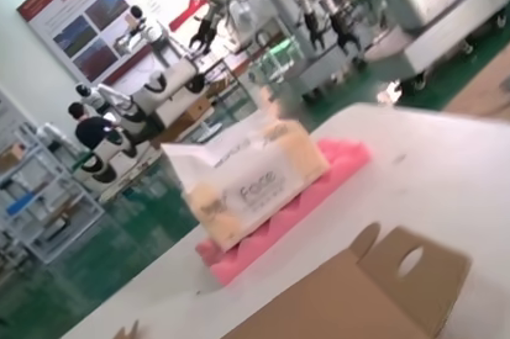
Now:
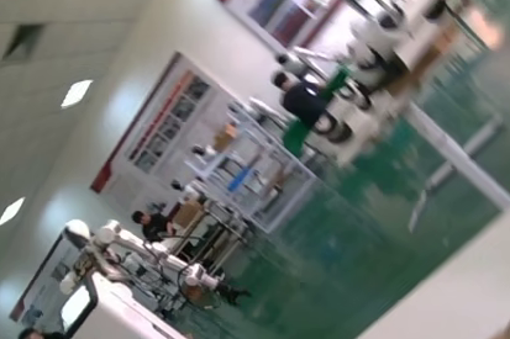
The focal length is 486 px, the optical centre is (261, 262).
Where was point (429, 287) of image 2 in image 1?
[106, 305]
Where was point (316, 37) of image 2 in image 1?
[121, 78]
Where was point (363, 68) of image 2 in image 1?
[130, 119]
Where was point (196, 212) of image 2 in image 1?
out of view
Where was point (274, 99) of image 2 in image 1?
[70, 129]
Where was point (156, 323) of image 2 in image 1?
out of view
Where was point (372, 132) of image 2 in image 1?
[132, 176]
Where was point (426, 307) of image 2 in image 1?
[98, 320]
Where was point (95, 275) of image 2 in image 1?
out of view
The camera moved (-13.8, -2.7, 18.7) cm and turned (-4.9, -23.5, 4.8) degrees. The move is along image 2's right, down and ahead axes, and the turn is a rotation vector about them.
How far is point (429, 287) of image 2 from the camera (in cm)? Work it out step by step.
In image 1: (106, 305)
Lens distortion: small
Corrected for the turn = (106, 305) rotated by (4.9, 23.5, -4.8) degrees = (313, 266)
Disparity in x = 313 - 429 = -116 px
Pixels from centre = 313 - 261 = 52 px
Depth = (focal length * move right - pixels from centre * move ahead) / disparity = (486 * (-13.8) - 52 * 18.7) / (-116) = (-6706.8 - 972.4) / (-116) = -7679.2 / (-116) = 66.2 cm
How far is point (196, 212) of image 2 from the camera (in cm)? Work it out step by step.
In image 1: out of view, so can't triangulate
Estimated depth ~ 674.2 cm
